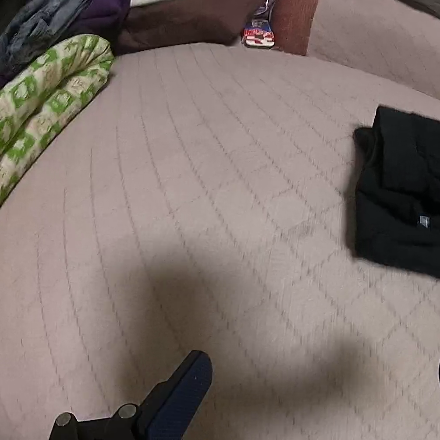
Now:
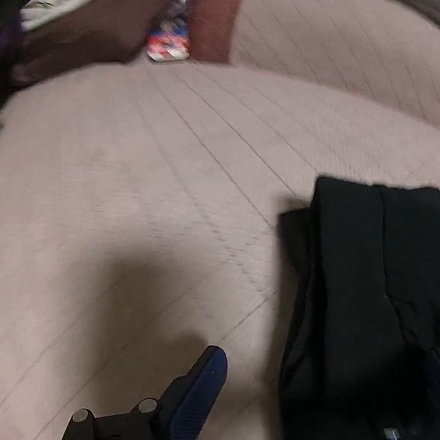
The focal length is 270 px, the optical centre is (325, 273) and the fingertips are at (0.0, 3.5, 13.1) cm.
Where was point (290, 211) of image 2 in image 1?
[360, 127]
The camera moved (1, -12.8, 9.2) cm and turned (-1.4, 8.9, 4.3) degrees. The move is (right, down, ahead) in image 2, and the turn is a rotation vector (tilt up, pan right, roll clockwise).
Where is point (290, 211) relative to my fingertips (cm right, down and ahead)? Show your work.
Same point in image 1: (360, 127)
Lens distortion: too large to triangulate
Depth by eye ≈ 18.1 cm
Right of the camera ≈ -2.4 cm
Down from the camera ≈ -4.3 cm
From the fingertips = (right, down, depth) - fingertips = (-2.4, -4.3, 18.1) - (0.0, 3.5, 13.1) = (-2.4, -7.8, 5.0) cm
Is that point where the fingertips would close? no
